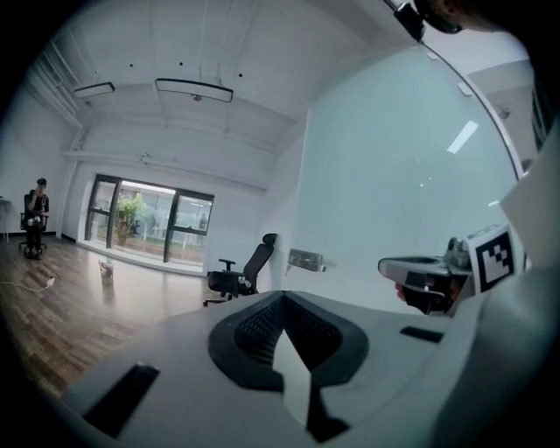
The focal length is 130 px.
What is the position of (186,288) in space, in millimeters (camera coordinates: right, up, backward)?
(-1588, -1091, -1836)

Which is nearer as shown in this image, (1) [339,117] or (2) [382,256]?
(2) [382,256]

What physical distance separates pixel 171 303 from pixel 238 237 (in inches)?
70.01

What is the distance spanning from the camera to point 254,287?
5.125 ft

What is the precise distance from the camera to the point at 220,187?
2.705 metres

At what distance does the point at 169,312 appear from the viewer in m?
1.097

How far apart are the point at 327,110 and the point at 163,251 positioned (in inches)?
147.54

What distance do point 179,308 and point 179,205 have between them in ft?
7.421

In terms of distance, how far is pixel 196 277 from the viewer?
240.5 cm

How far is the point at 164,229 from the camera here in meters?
2.465

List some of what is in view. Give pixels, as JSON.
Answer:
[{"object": "handle", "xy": [304, 258]}]

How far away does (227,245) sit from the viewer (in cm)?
274.7

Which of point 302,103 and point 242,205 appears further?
point 242,205

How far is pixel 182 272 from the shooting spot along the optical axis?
239.6 centimetres

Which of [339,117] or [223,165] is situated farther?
[223,165]

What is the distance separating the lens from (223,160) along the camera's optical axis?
264.0 centimetres

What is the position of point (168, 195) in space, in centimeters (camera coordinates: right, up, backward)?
(-258.0, 66.5, -247.2)

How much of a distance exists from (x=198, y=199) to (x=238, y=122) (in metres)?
1.892
